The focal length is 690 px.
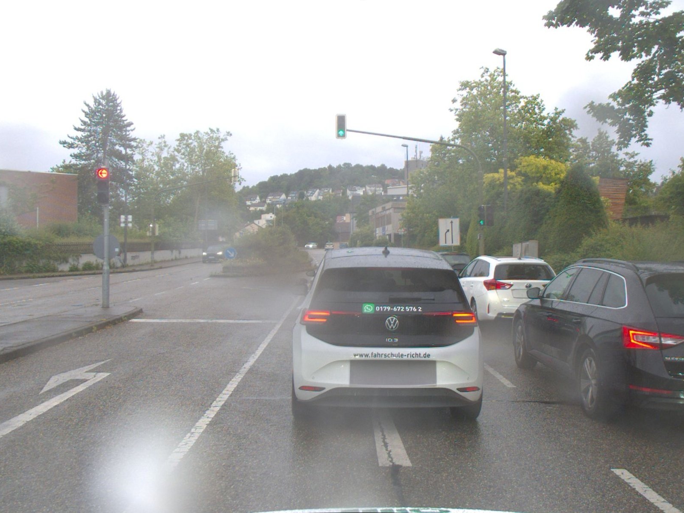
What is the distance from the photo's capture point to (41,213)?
254ft

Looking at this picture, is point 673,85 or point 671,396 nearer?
point 671,396

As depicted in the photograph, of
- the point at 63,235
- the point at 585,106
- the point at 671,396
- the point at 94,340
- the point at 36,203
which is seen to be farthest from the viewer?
the point at 36,203

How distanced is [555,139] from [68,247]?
37.7 metres

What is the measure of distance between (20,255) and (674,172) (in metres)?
35.5

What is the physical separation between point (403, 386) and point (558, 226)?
2175 cm

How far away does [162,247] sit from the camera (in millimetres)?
61086

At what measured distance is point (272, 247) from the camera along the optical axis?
38.1m

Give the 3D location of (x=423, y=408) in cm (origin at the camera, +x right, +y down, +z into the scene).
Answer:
(69, 122, 585)

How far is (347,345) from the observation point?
583cm

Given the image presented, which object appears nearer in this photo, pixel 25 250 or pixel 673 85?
pixel 673 85

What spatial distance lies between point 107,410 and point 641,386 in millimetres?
4903

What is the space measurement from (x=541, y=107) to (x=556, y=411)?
2131 inches

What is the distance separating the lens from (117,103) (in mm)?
80532

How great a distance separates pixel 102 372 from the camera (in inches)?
347

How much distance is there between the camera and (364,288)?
5.91 m

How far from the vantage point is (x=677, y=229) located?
836 inches

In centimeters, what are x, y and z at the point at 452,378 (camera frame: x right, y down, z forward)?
(93, 98, 580)

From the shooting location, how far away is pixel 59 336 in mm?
11251

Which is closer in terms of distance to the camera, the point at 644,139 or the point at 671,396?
the point at 671,396

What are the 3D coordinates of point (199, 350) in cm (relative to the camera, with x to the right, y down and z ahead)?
(-220, 140, 1078)

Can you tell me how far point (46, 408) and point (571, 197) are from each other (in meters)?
22.6

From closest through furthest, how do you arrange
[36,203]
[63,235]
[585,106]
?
[585,106], [63,235], [36,203]
